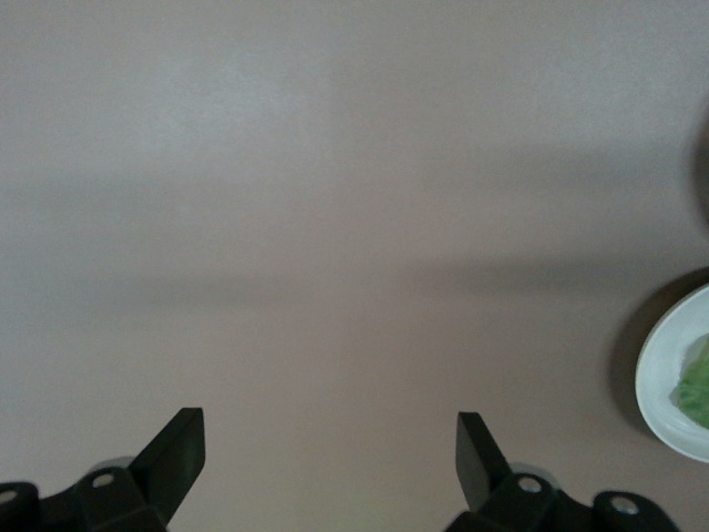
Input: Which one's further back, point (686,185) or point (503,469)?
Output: Point (686,185) is further away.
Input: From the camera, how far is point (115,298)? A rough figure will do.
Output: 44 cm.
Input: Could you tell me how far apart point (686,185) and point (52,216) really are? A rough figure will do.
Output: The distance is about 58 cm.
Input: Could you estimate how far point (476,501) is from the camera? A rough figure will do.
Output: It's about 12 cm away.
